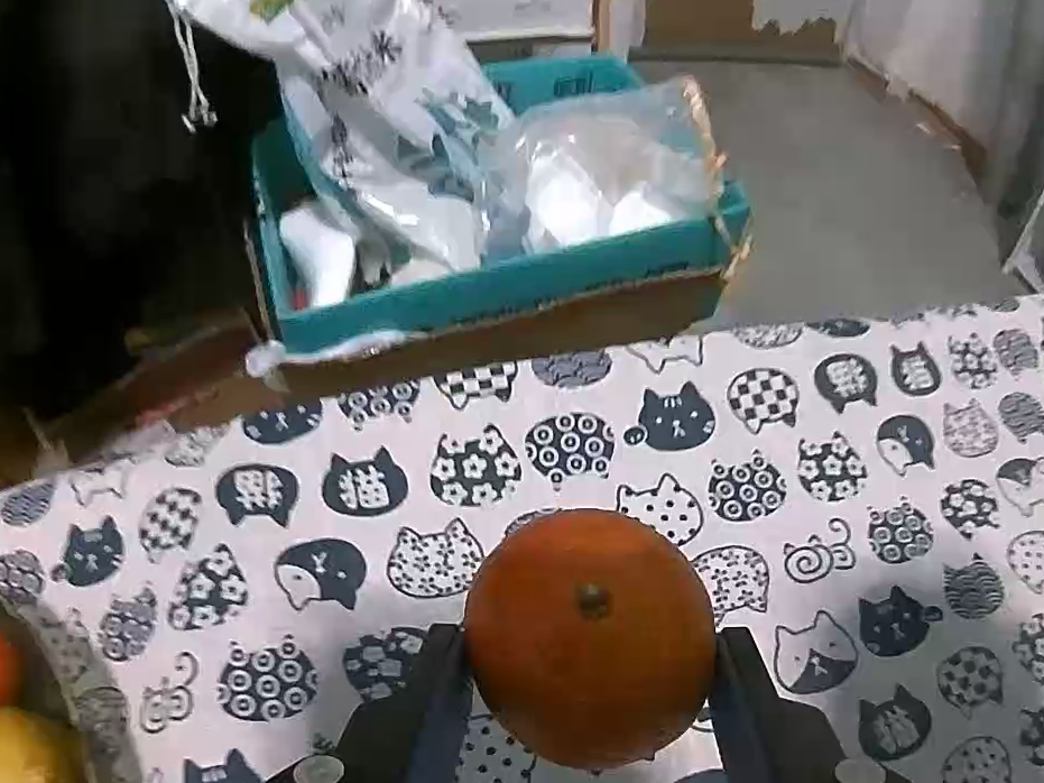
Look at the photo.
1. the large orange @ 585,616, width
~0.041 m
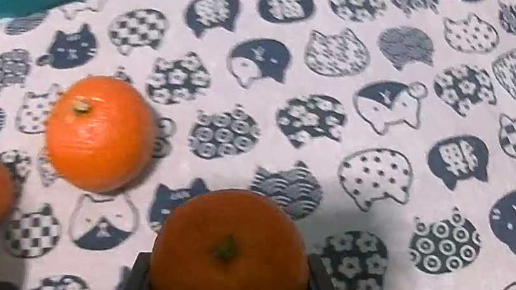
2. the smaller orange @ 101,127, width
~0.059 m
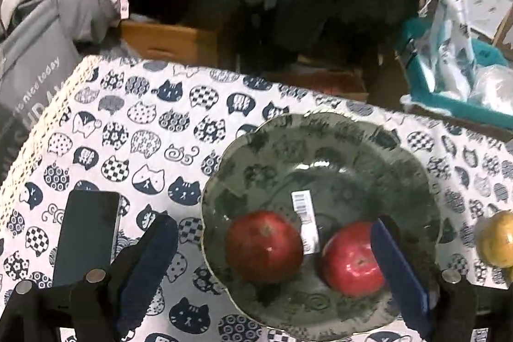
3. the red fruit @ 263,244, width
~0.069 m
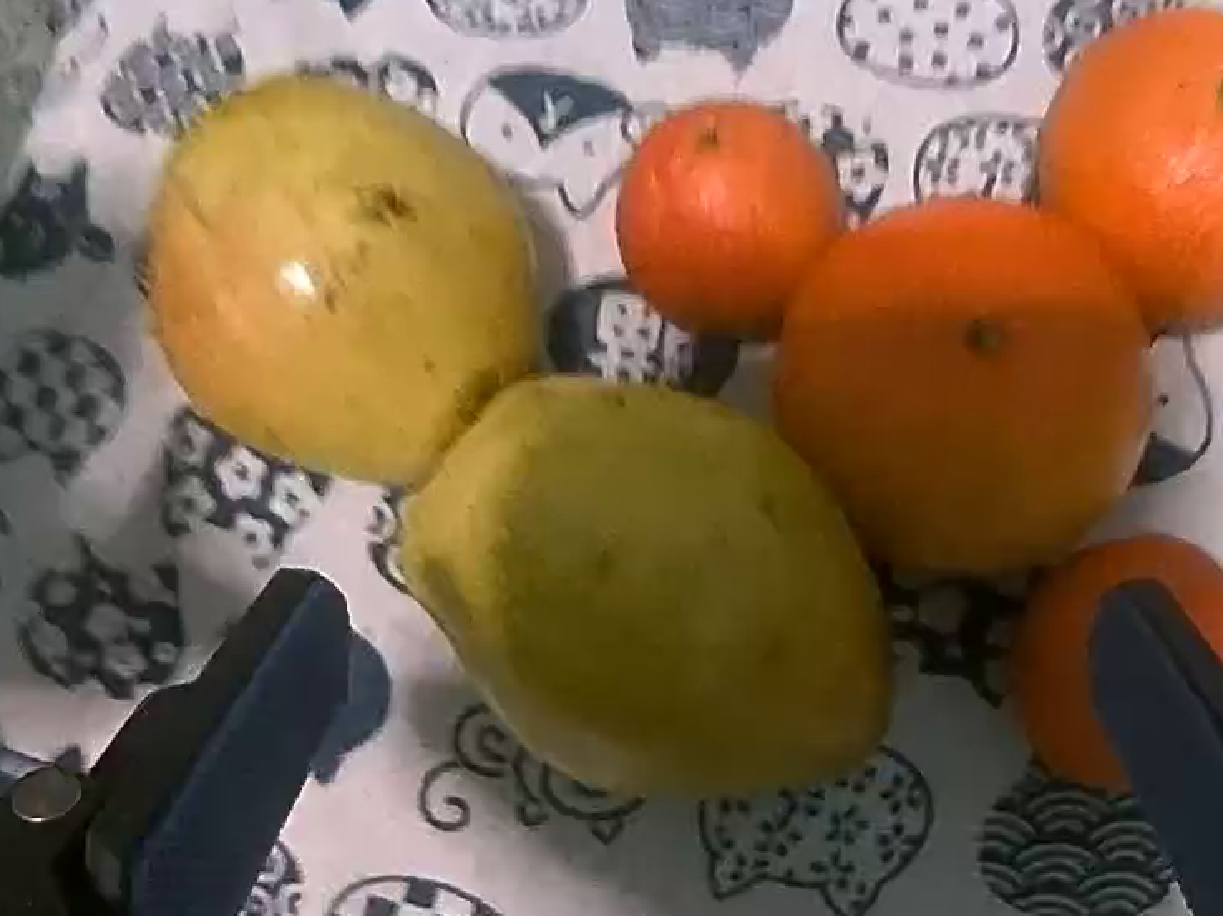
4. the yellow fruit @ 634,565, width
~0.059 m
